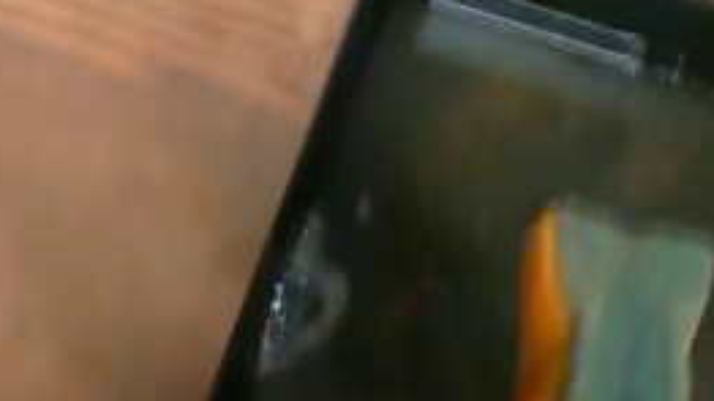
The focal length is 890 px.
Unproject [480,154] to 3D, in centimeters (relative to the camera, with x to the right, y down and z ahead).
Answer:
(4.2, -1.5, 30.9)

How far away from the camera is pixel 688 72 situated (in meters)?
0.334

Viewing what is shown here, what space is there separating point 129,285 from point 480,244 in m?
0.113

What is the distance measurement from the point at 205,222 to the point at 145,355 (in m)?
0.049

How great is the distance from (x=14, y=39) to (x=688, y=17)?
23.1cm

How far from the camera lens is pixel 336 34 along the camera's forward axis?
1.087 ft

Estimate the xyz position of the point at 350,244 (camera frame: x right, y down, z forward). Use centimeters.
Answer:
(-0.2, 1.5, 28.5)

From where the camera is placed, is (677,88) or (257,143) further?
(677,88)

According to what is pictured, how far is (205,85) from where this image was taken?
1.019 ft

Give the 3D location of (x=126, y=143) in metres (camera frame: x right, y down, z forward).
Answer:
(-0.076, -0.018, 0.294)

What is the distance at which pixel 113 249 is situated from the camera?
10.76 inches

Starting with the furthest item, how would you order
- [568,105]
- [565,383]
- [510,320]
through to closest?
[568,105], [510,320], [565,383]

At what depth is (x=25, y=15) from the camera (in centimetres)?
31.5

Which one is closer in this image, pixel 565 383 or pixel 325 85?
pixel 565 383

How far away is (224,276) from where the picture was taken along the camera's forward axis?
0.899ft

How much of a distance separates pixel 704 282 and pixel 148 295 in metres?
0.167

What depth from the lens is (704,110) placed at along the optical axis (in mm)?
333

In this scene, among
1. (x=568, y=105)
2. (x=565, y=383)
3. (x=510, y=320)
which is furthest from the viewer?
(x=568, y=105)

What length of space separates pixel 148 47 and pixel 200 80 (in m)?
0.022

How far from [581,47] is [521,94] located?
0.032 m

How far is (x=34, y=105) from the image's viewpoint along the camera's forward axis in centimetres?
29.6

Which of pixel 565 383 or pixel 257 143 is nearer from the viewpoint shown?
pixel 565 383

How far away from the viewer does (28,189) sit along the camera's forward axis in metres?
0.280
